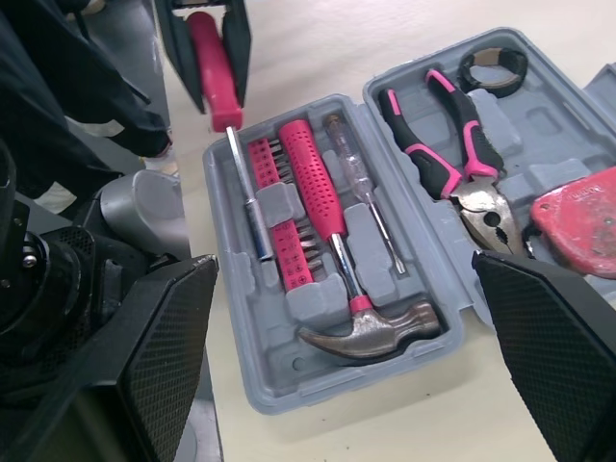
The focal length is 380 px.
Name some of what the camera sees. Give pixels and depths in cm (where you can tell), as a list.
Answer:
- clear-handled tester screwdriver (363, 192)
- pliers (469, 188): 22.6 cm
- tape roll (465, 70): 27.1 cm
- hammer (321, 208): 24.3 cm
- pink bit rack (266, 158): 27.8 cm

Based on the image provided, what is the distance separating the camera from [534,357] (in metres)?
0.07

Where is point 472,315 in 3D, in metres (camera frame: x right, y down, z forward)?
(0.089, 0.045, 0.207)

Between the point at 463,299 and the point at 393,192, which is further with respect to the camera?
the point at 393,192

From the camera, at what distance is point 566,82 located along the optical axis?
0.789ft

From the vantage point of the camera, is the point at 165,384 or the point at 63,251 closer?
the point at 165,384

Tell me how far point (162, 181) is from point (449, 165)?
0.949 ft

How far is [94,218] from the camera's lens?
1.168ft

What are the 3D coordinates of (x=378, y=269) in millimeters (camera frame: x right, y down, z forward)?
(40, 21, 220)

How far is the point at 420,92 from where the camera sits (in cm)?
28.1

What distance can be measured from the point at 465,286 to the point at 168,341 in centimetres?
17.3

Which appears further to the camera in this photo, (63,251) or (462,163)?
(63,251)

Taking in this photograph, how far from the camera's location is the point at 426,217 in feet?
0.74

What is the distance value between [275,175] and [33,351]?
0.683ft

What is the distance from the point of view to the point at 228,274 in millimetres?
240

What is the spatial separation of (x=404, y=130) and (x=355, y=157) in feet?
0.12

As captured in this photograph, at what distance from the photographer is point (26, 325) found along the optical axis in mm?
250

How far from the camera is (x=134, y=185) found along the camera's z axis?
1.198 ft
